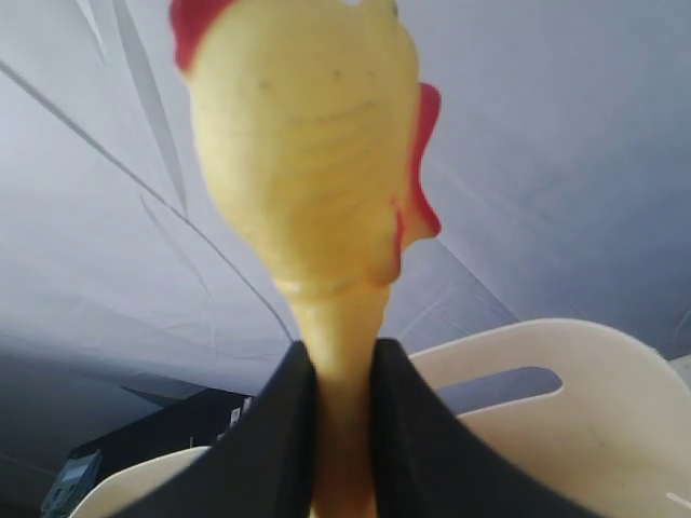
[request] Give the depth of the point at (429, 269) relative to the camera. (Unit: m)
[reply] Roughly 0.459 m from the viewpoint.
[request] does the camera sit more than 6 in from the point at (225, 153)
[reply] No.
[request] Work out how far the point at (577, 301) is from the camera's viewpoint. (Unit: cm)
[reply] 47.6 cm from the camera.
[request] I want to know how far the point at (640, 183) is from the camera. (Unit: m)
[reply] Its depth is about 0.375 m.
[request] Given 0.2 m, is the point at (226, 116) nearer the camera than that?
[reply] Yes.
